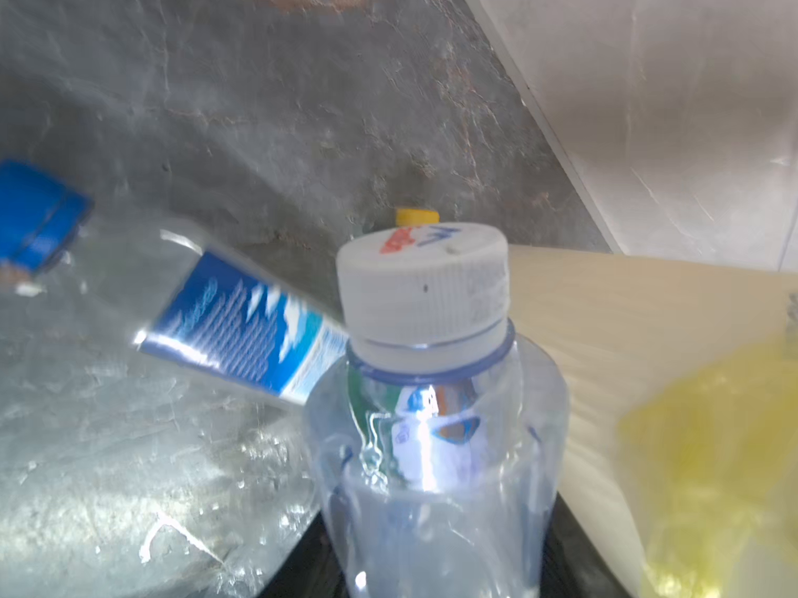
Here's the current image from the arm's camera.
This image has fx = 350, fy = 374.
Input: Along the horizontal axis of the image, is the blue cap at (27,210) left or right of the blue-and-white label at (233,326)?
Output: Left
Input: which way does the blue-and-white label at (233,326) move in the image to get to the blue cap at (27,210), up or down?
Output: Up
